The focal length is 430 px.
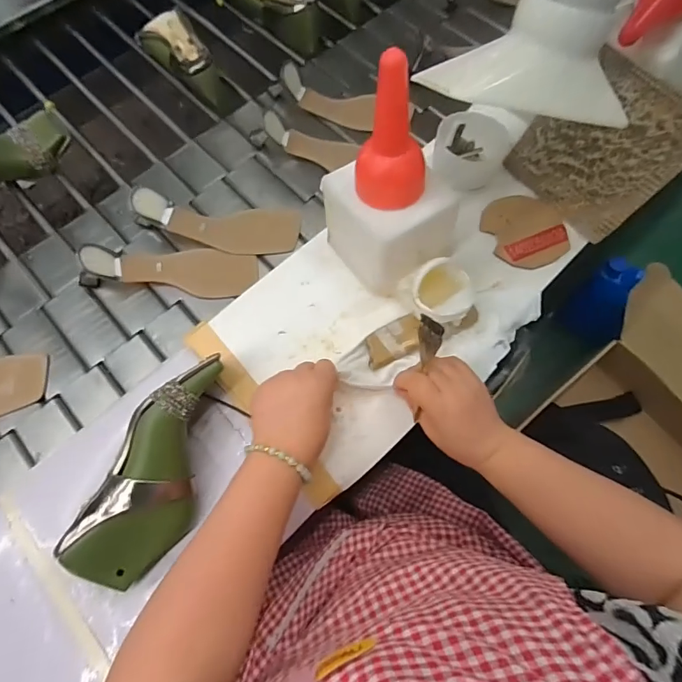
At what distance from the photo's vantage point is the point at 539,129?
55.6 centimetres

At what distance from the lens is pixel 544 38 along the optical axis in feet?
1.108

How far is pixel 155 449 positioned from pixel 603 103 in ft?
1.685

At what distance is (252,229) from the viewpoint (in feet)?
2.082

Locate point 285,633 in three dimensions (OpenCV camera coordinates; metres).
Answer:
(-0.055, 0.293, 0.431)

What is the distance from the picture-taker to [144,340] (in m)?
0.576

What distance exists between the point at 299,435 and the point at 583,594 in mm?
251

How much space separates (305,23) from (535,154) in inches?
18.42

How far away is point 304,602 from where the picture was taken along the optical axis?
1.454 feet

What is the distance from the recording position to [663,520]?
0.339 m

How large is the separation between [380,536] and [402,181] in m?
0.367

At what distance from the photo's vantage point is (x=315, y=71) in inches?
30.40

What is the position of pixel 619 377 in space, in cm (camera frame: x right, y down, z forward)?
(47.7, 6.3, 73.6)

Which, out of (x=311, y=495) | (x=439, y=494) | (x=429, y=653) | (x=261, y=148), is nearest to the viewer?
(x=429, y=653)

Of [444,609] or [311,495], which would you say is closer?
[444,609]

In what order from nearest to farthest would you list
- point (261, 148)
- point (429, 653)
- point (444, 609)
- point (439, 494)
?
point (429, 653), point (444, 609), point (439, 494), point (261, 148)

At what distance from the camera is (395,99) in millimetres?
363

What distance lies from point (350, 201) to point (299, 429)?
243 millimetres

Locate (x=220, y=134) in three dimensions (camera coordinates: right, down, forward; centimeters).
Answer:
(-19.7, -33.9, 70.7)

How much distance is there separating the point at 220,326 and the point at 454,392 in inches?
11.12

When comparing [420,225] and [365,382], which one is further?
[365,382]

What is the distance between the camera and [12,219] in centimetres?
86.4

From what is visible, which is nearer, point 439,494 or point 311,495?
point 311,495
